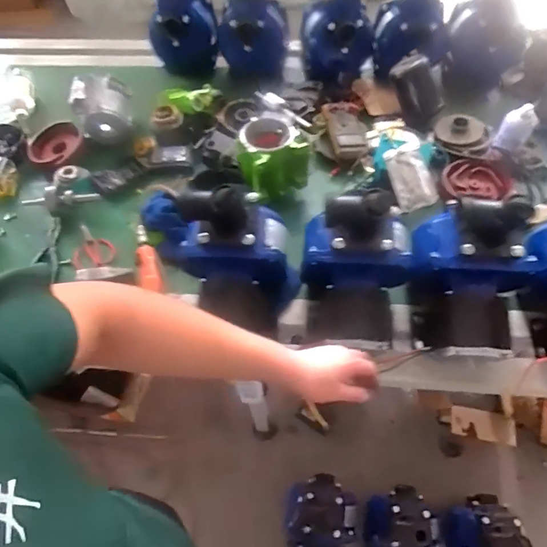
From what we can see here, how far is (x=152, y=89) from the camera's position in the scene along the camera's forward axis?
5.297 feet

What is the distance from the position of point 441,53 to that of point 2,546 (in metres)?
1.380

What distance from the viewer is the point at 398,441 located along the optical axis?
145.9 cm

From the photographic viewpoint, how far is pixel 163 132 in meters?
1.212

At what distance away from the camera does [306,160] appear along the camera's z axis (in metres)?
1.022

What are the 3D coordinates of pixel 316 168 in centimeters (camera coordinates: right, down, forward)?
(11.4, -27.7, 116.1)

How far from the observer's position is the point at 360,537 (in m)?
1.308

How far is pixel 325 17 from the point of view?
1144 mm

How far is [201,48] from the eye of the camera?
140.3cm

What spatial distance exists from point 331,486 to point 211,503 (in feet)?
1.618

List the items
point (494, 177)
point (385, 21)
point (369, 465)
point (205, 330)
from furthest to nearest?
point (369, 465)
point (385, 21)
point (494, 177)
point (205, 330)

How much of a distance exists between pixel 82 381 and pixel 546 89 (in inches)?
58.77

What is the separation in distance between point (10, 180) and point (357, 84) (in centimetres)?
101.6

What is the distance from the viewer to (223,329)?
1.793 ft

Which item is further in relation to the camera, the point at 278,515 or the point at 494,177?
the point at 278,515

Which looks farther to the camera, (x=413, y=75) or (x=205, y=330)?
(x=413, y=75)

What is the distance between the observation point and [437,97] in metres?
1.120

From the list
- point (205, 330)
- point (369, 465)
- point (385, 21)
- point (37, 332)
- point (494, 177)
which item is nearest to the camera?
point (37, 332)

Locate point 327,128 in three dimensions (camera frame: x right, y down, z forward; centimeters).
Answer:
(13.9, -37.3, 113.0)

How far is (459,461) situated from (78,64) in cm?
189.7

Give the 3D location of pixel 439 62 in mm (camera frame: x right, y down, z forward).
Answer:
(471, -597, 1241)

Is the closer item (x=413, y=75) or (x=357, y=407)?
(x=413, y=75)

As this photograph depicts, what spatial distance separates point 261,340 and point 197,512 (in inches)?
44.82
